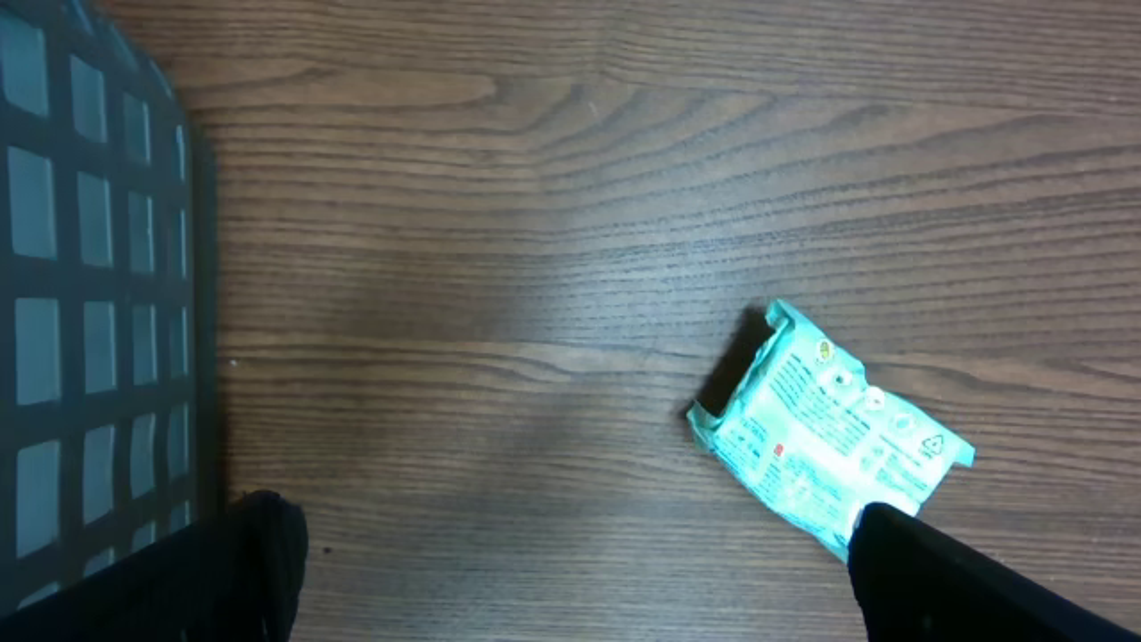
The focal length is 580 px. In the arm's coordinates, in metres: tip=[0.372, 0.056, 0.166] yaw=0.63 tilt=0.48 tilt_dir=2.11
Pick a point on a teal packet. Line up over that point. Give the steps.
Teal packet: pixel (826, 444)
Spot straight below the gripper: (552, 405)
Error right in the image ≈ 0.119 m
Error up in the image ≈ -0.013 m
Image right, in the arm's axes = (cos(yaw), sin(yaw)) = (cos(0.63), sin(0.63)) = (0.808, 0.589)
Image up, in the arm's axes = (-sin(yaw), cos(yaw)) = (-0.589, 0.808)
Move = error right × image right + error up × image up = 0.119 × (0.808, 0.589) + (-0.013) × (-0.589, 0.808) = (0.104, 0.060) m
New position = tip + move = (0.372, 0.056) + (0.104, 0.060) = (0.476, 0.116) m
Length of the move = √(0.104² + 0.060²) = 0.120 m
Lined up before moving (within 0.02 m)? 0.120 ≥ 0.02, so no
